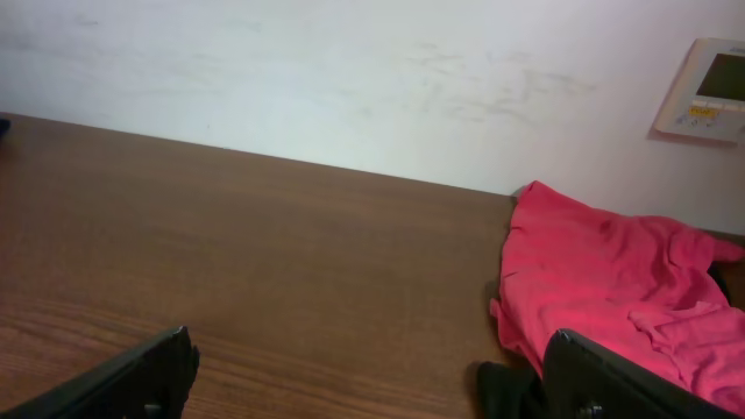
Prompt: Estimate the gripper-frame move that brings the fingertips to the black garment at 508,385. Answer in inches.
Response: Using the gripper's own axes, the move from the fingertips to the black garment at 508,385 is 3.9 inches right, 6.1 inches down and 4.7 inches forward.

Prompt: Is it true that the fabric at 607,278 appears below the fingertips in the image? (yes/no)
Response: No.

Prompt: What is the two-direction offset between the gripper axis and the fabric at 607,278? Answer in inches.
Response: The alignment correction needed for the fabric at 607,278 in gripper coordinates is 10.3 inches right and 6.8 inches down.

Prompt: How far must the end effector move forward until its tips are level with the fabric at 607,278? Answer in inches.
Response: Estimated 10.9 inches.

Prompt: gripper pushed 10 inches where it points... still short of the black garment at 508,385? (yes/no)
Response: no

